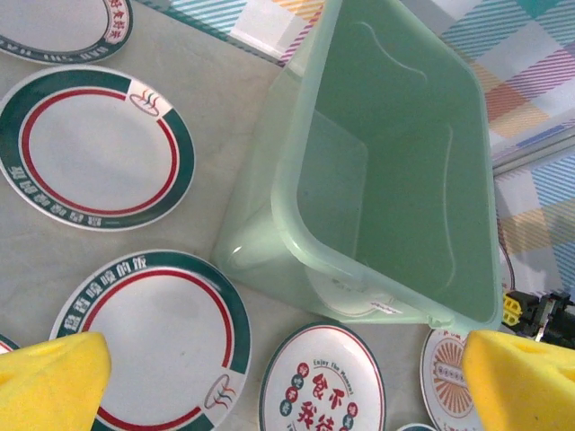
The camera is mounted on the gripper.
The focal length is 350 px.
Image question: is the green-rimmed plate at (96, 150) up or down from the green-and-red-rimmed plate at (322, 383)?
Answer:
Up.
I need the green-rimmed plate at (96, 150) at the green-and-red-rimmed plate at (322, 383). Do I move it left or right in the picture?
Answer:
Right.
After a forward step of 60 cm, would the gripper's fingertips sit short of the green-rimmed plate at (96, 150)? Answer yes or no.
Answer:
No.
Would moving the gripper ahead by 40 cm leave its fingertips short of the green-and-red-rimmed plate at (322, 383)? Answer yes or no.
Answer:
No.
